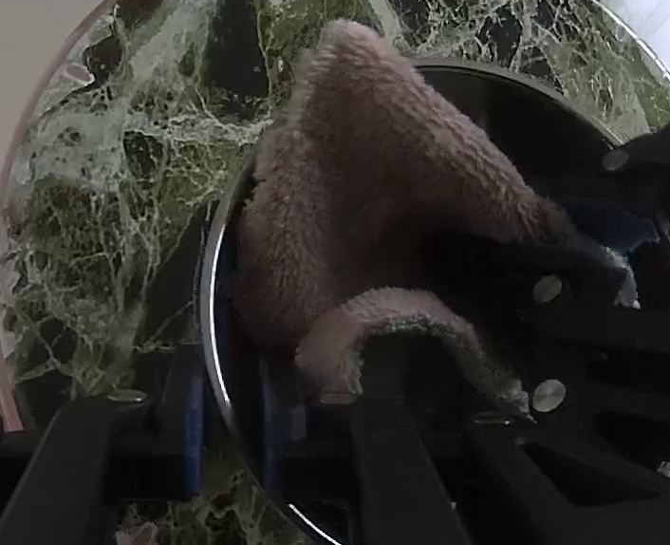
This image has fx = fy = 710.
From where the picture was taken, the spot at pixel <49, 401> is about 20 centimeters away.
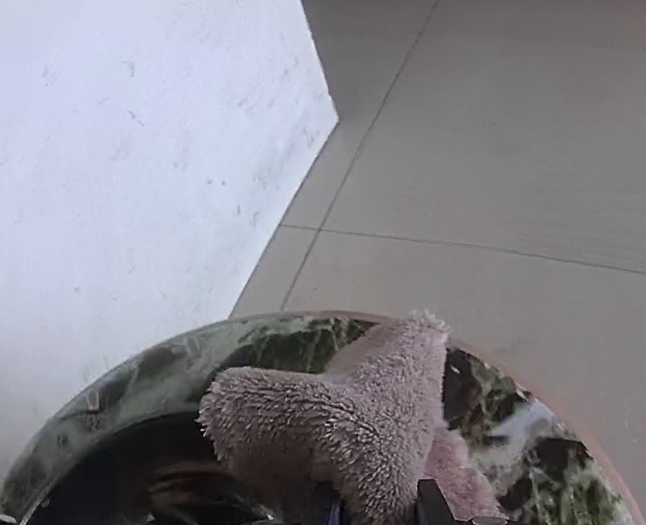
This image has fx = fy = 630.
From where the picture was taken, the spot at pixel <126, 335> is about 78 centimeters away.
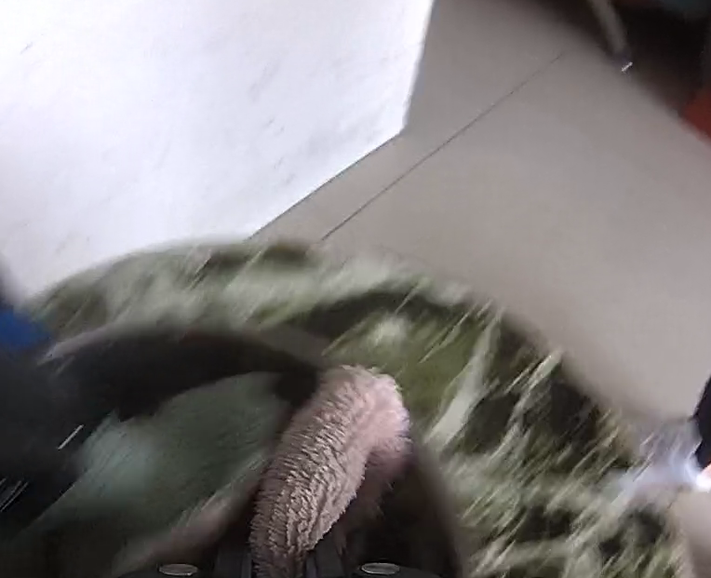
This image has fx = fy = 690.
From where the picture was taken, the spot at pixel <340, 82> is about 97 centimeters away.
